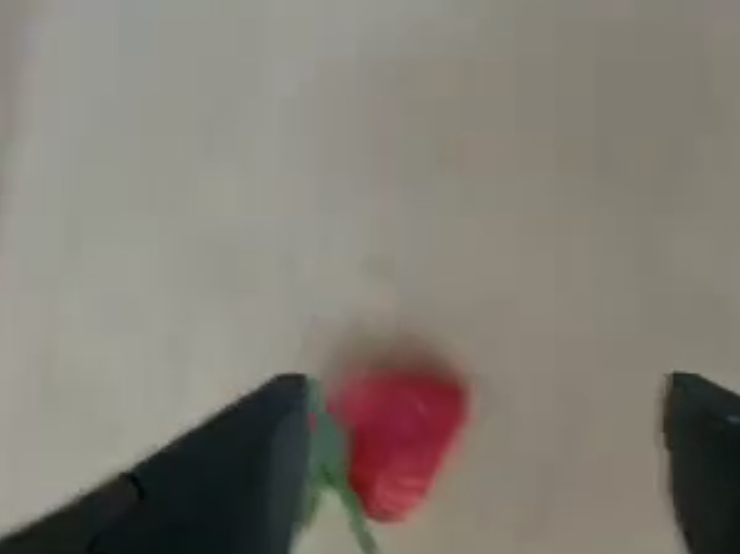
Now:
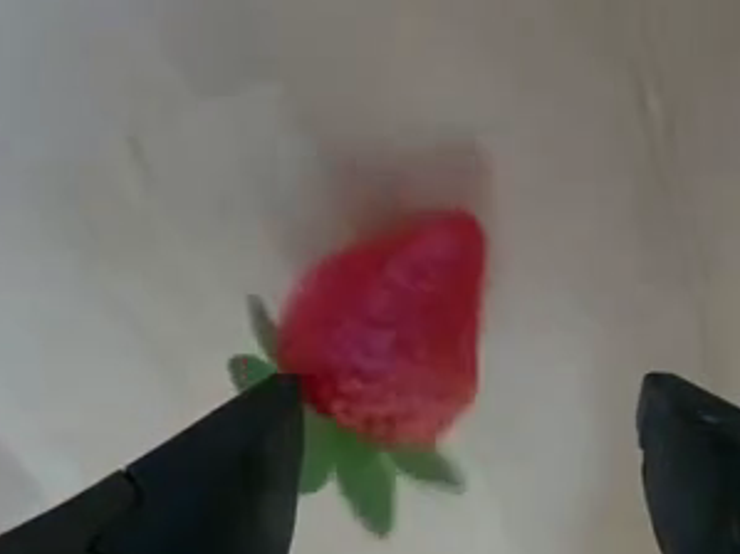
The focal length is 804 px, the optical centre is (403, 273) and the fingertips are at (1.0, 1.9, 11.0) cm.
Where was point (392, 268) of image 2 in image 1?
[393, 398]
